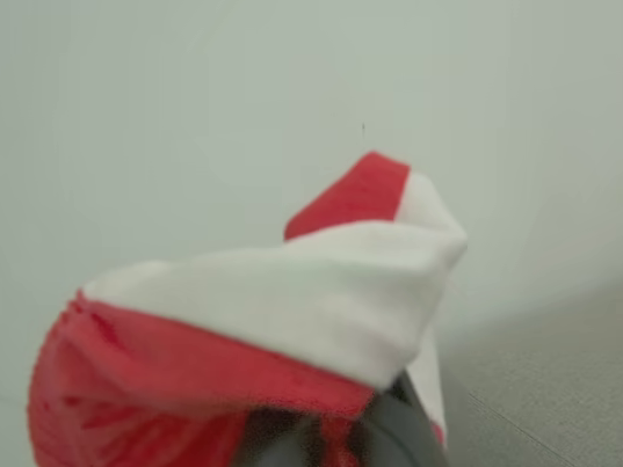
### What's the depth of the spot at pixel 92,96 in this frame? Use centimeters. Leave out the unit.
50.6

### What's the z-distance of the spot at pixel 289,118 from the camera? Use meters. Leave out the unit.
0.614

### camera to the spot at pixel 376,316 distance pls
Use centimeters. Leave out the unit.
7.6

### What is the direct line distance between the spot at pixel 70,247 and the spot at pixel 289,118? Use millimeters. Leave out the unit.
256

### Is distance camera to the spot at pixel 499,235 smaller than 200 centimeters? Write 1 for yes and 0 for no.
1

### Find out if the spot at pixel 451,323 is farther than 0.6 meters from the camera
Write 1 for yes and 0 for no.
1

